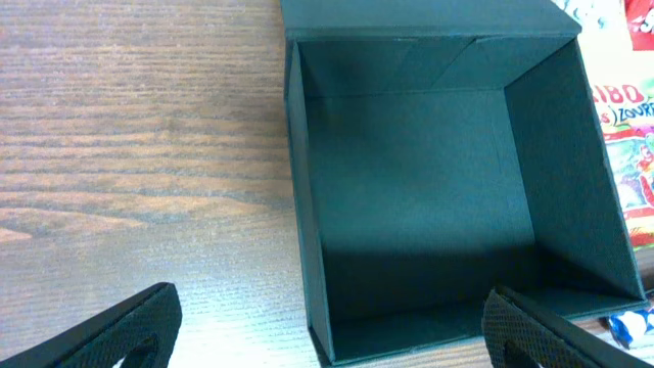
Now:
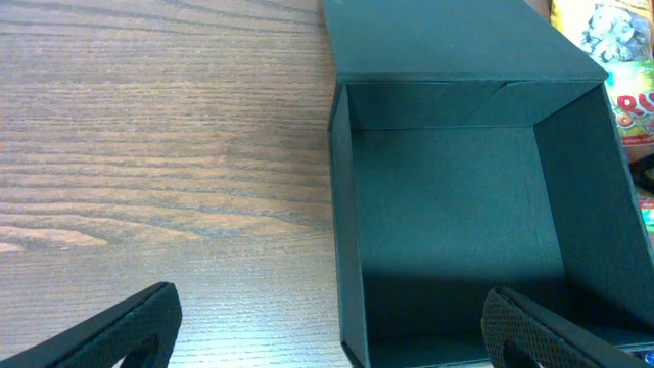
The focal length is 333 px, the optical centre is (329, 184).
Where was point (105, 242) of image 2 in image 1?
[29, 236]
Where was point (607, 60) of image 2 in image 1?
[578, 18]
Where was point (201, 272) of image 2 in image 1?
[147, 262]
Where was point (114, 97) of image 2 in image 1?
[26, 65]
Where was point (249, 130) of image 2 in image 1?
[194, 100]
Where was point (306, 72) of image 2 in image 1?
[256, 32]
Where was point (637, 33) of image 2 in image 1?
out of view
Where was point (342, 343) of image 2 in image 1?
[309, 328]
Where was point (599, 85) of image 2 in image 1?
[572, 40]
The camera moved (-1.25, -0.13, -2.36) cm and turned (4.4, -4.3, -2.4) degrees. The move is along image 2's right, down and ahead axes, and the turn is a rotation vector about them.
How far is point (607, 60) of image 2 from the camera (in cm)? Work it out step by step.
Same point in image 1: (578, 18)
Lens distortion: small
Without the rotation = (578, 18) rotated by (-4.4, 4.3, 2.4) degrees = (616, 51)
Parallax in x = 616 - 607 = 9 px, too small to triangulate
Depth by eye: about 31.6 cm
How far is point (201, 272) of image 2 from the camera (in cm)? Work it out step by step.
Same point in image 1: (147, 262)
Lens distortion: small
Without the rotation = (147, 262) rotated by (-4.4, 4.3, 2.4) degrees = (171, 279)
Parallax in x = 171 - 201 = -30 px
Pixels from centre = 171 - 329 = -158 px
Depth = (focal length * move right - pixels from centre * move ahead) / parallax = (333 * (-1.25) - (-158) * (-2.36)) / (-30) = (-416.25 - 372.88) / (-30) = -789.13 / (-30) = 26.3 cm
